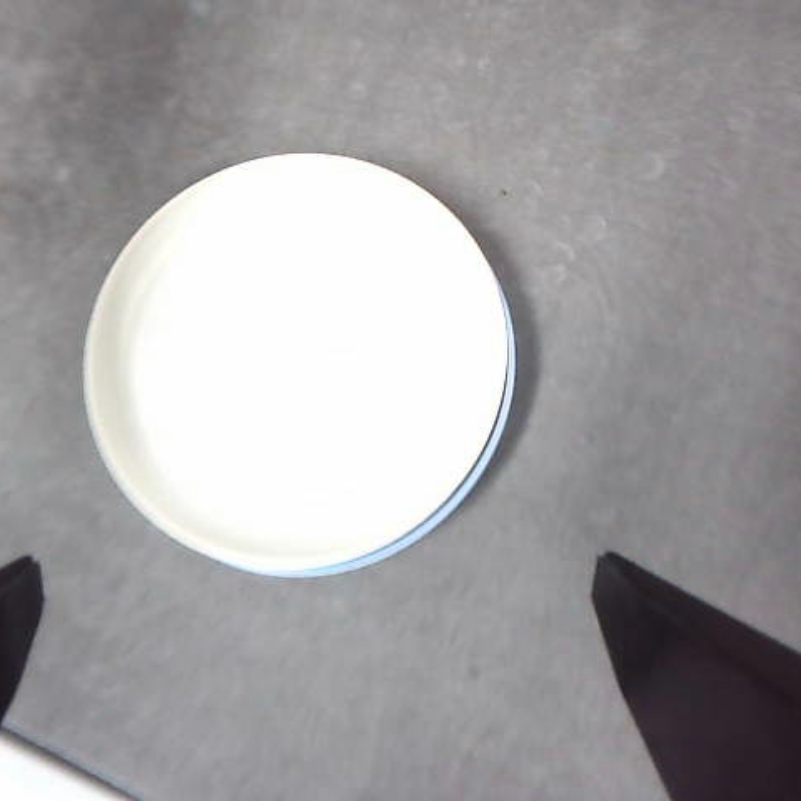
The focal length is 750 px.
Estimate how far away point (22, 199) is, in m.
0.46
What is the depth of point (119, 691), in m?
0.37
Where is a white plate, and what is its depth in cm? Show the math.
Location: (301, 351)
Edges: (100, 290), (498, 437)
Size in the image = √((498 - 100)² + (437 - 290)²) = 424 px
Actual size ≈ 22.4 cm
Depth = focal length · actual size / size in the image = 750 · 22.4 / 424 = 39.6 cm
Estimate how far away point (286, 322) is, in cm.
39.6
